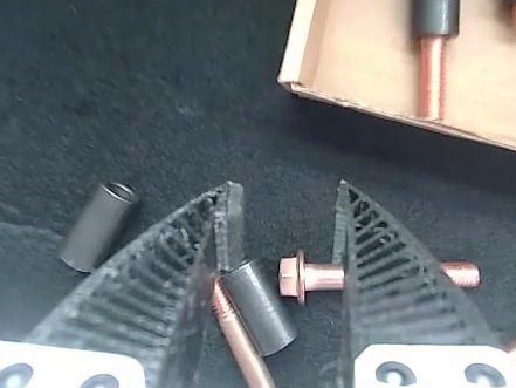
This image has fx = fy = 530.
If the lone sleeve at column 98, row 225 and the dark sleeve at column 261, row 306 were accidentally swapped, on which side of the dark sleeve at column 261, row 306 would the lone sleeve at column 98, row 225 then be, right or left?
Right.
Which sits closer to the frame's right border: the flanged bolt at column 311, row 274 or the lone sleeve at column 98, row 225?
The flanged bolt.
